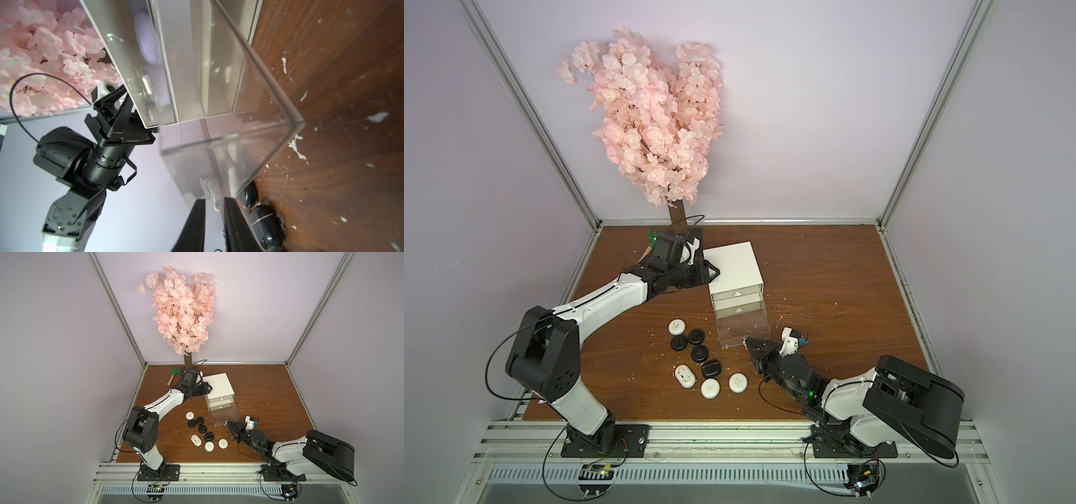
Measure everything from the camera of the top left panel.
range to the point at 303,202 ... 13.1 centimetres.
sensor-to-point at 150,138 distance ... 28.5 centimetres.
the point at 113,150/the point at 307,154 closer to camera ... The point at 307,154.
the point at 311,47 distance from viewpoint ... 9.6 centimetres.
